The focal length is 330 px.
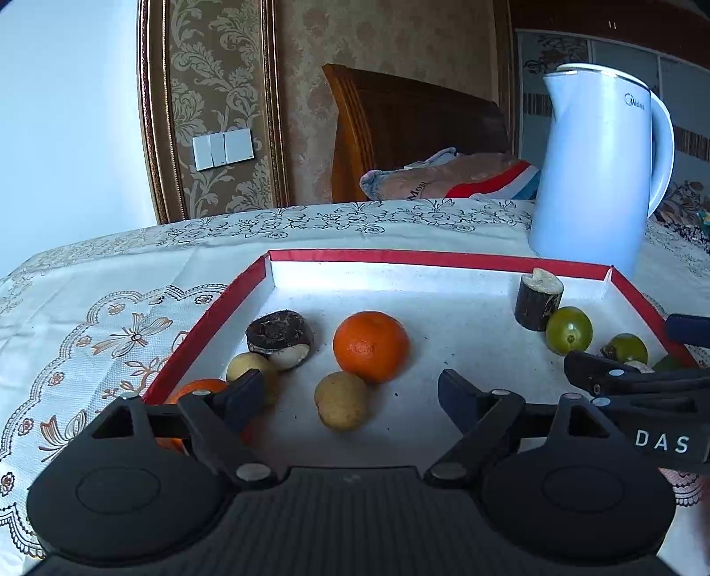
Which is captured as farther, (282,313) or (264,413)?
(282,313)

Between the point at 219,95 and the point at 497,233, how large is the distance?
0.760 metres

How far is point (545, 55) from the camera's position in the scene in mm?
2295

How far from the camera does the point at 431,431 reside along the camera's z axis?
0.513 ft

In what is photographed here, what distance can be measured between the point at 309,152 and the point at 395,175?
300 mm

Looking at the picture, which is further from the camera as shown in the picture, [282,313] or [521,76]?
[521,76]

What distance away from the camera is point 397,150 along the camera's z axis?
1191mm

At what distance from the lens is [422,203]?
518mm

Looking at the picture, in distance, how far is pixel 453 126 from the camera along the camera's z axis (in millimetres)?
1527

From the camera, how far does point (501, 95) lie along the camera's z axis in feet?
7.244

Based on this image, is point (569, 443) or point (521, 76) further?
point (521, 76)

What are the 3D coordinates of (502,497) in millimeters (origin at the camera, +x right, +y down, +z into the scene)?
(28, 38, 49)

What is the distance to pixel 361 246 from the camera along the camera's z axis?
1.202ft

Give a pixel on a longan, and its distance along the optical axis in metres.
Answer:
(342, 401), 0.150 metres

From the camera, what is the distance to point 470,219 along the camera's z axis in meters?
0.451

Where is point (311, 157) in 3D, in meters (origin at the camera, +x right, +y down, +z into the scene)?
(-0.136, -0.473, 1.069)

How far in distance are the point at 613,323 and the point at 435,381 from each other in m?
0.177

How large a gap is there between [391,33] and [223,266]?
1.421 metres
